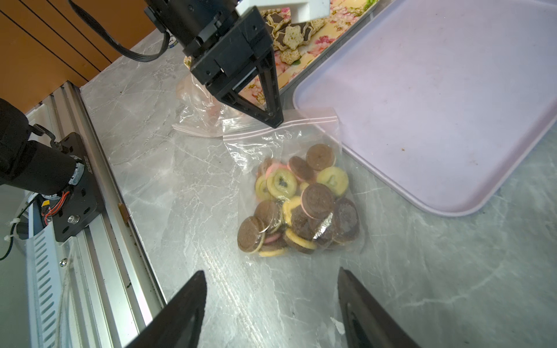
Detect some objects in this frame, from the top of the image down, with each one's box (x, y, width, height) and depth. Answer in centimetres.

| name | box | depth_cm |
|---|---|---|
| light purple tray | [294, 0, 263, 216] | 22.1 |
| floral tray | [240, 0, 139, 106] | 32.4 |
| clear plastic bag | [223, 108, 141, 148] | 19.5 |

